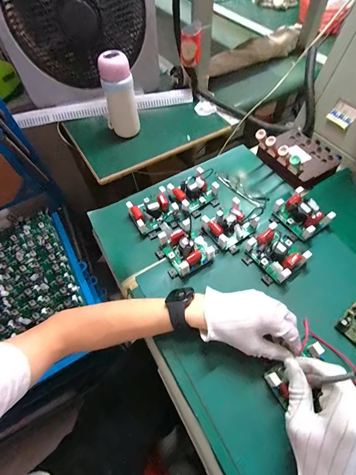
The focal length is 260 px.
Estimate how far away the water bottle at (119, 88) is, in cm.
60.7
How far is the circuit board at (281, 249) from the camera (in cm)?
43.9
